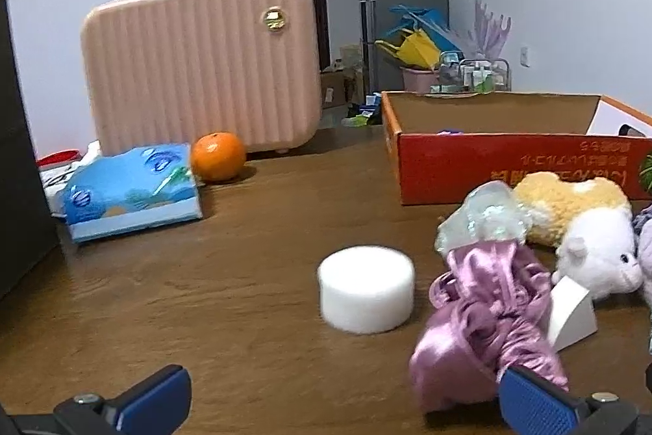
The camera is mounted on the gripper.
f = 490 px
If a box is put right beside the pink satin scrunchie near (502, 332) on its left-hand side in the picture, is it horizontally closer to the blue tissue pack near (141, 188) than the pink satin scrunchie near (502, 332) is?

Yes

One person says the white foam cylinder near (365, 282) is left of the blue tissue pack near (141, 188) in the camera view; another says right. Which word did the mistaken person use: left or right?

Left

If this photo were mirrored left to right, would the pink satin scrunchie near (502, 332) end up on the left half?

Yes

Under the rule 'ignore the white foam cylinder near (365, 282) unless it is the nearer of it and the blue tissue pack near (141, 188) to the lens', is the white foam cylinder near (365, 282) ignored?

No

